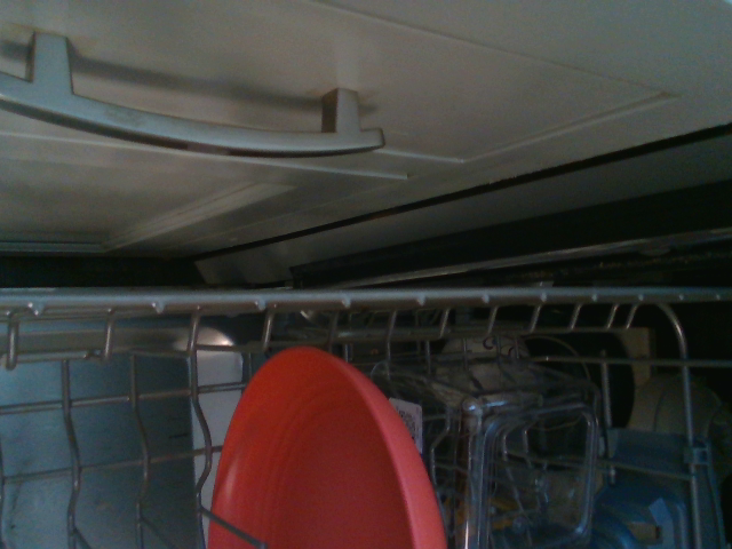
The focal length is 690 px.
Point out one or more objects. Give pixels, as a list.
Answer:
- plate [320, 456]

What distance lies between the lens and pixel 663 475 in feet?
1.407

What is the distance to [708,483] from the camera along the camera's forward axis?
422mm

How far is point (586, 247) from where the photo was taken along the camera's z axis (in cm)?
41.8

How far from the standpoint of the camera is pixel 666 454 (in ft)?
1.443

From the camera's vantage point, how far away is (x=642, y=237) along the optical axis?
1.271 ft
